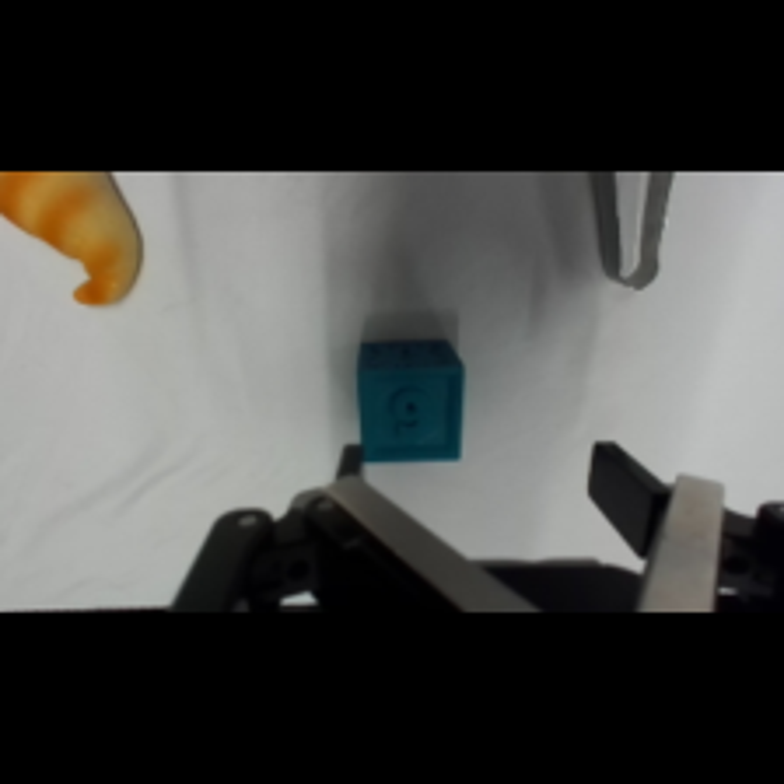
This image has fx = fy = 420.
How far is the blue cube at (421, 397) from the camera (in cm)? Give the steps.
Physical size ≈ 5.4 cm
Endpoints: (358, 397), (460, 397)
Apparent size = 460 - 358 = 102 px
Distance = focal length × physical size / apparent size = 420 × 5.4 / 102 = 22.2 cm
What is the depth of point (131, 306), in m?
0.250
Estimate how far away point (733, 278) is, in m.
0.256
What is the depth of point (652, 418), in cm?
28.9
